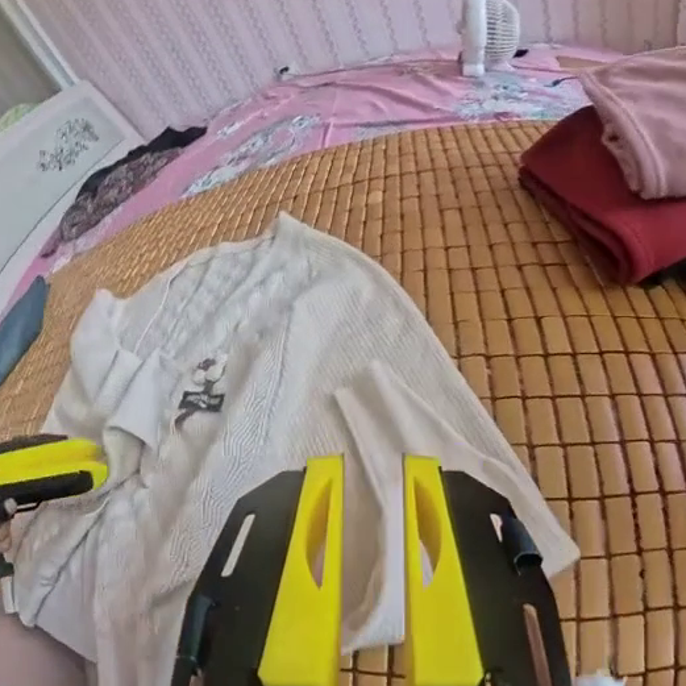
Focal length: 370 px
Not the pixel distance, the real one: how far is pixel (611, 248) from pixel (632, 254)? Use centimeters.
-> 2.1 centimeters.
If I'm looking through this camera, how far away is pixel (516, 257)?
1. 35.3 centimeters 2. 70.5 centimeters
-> 1
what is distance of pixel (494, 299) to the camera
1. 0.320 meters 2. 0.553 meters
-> 1
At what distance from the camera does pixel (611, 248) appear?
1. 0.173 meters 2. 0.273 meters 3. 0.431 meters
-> 2
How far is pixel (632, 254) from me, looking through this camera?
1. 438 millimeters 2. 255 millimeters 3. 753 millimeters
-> 2
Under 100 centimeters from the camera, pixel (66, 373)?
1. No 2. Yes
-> 2
